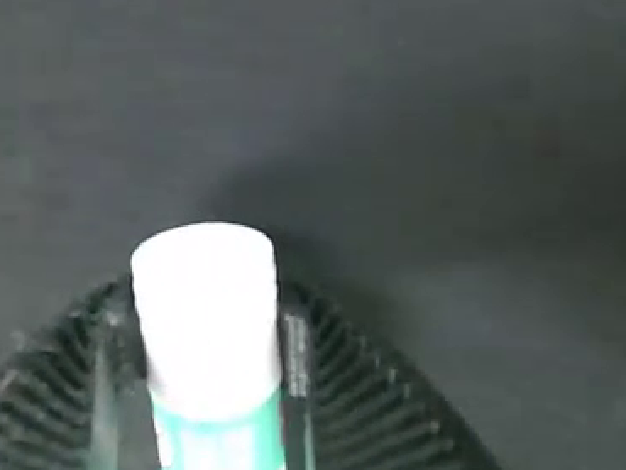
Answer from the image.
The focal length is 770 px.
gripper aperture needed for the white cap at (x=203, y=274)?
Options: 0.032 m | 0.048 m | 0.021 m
0.021 m
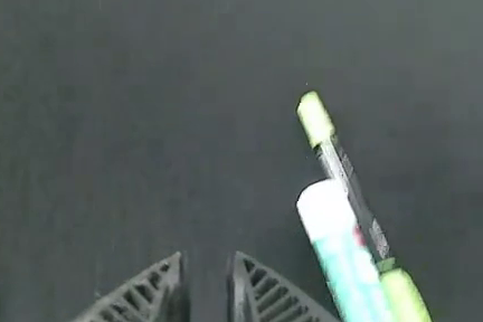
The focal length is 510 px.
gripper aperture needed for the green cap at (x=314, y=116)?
0.013 m
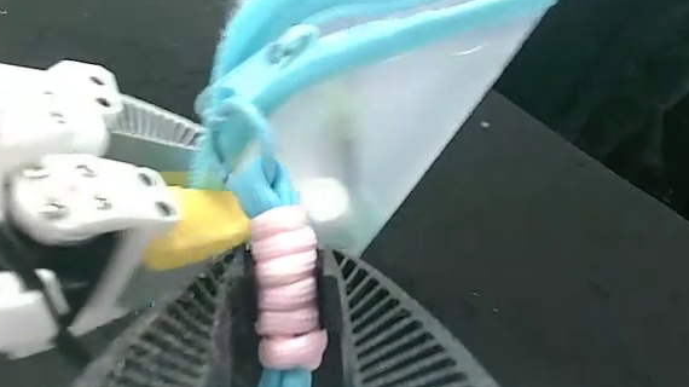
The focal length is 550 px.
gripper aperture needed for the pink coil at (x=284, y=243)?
0.013 m
